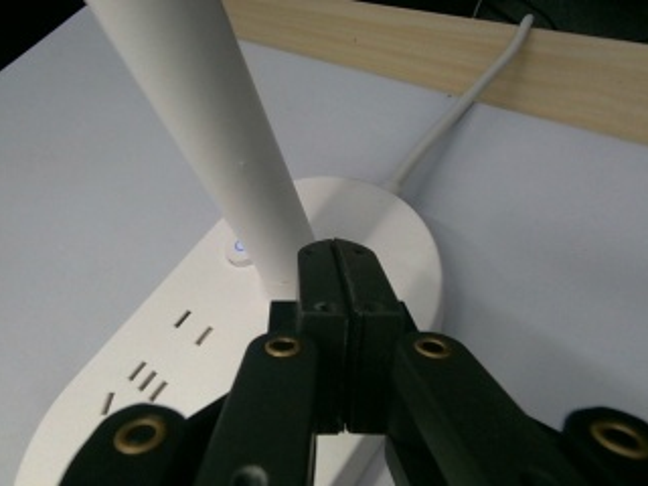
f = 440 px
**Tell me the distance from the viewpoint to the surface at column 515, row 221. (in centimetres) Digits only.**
18.9

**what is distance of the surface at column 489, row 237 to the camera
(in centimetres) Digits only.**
18.8

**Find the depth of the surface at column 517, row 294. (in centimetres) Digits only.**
17.1

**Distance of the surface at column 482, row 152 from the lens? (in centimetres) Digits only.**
21.3

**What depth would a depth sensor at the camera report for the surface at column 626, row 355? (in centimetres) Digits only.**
15.2

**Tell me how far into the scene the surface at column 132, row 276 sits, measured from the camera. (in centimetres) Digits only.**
21.8

